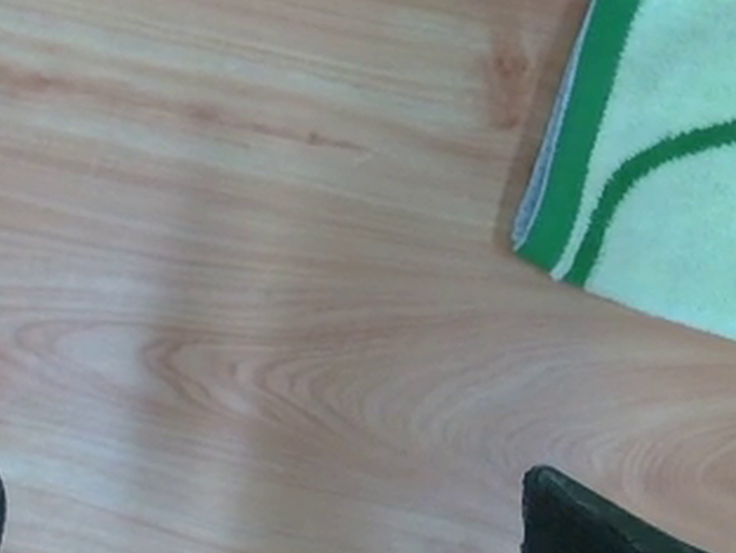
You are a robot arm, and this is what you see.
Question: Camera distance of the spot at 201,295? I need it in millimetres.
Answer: 307mm

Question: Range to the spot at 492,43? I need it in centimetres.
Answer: 32.1cm

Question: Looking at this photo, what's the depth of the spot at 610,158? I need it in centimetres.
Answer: 31.9cm

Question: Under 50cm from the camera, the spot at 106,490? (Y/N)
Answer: Y

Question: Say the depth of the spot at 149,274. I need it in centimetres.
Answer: 30.5cm

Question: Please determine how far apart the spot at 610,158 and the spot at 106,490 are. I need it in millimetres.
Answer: 203mm

